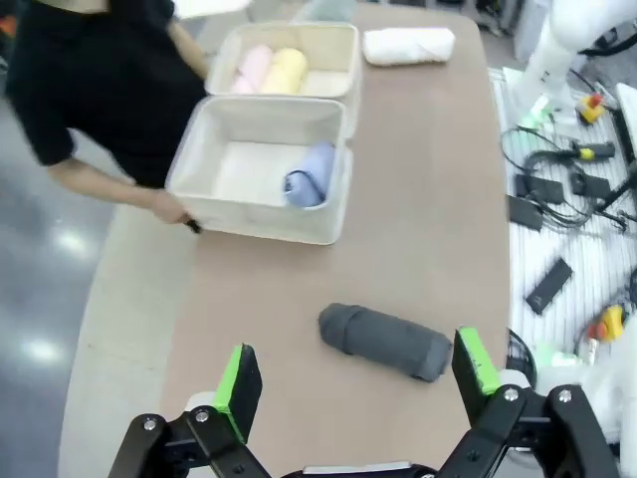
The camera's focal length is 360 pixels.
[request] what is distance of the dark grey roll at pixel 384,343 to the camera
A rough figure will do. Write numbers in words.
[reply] Fifty-two centimetres.
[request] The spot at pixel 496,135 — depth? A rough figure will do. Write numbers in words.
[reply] Seventy centimetres.
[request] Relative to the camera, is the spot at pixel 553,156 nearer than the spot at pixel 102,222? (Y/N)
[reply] Y.
